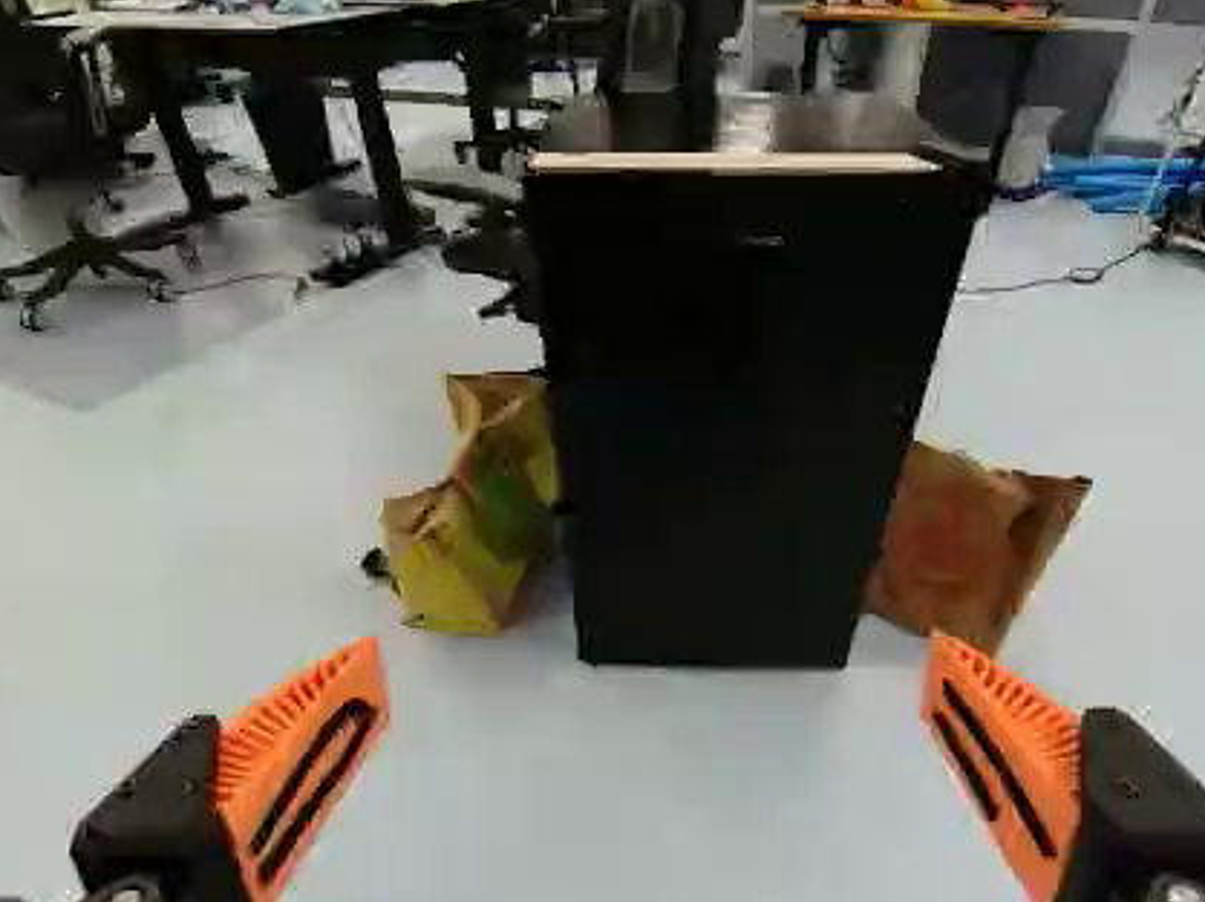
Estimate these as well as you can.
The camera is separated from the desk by 251 cm.
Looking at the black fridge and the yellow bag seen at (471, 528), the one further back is the yellow bag.
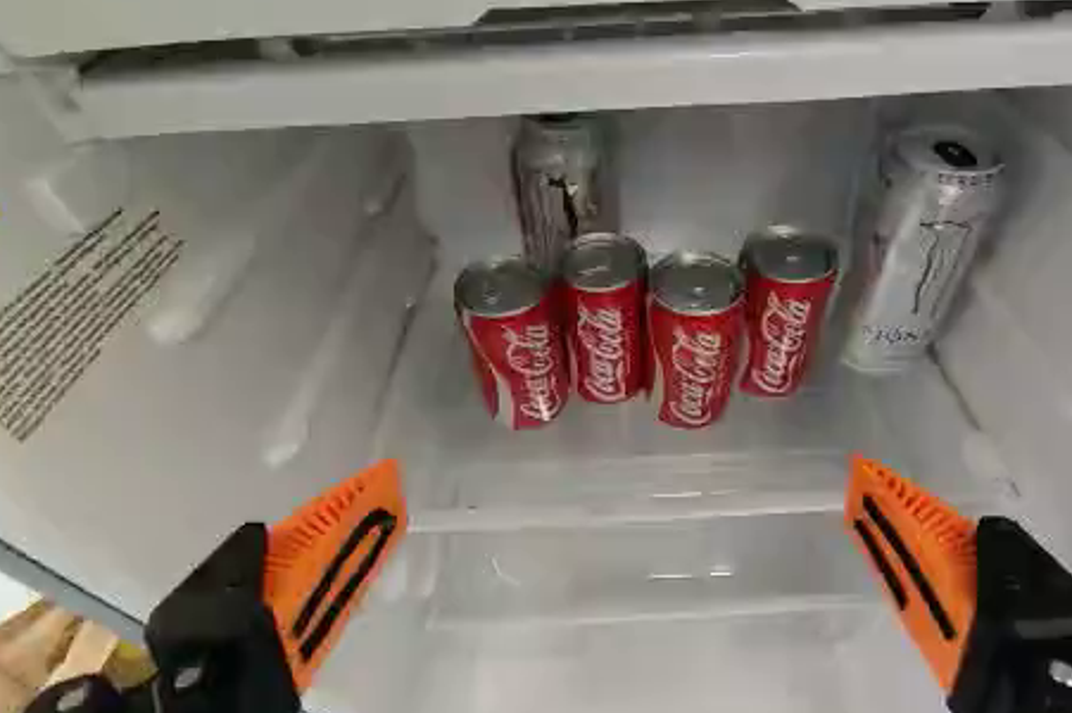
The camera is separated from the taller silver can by 31 cm.
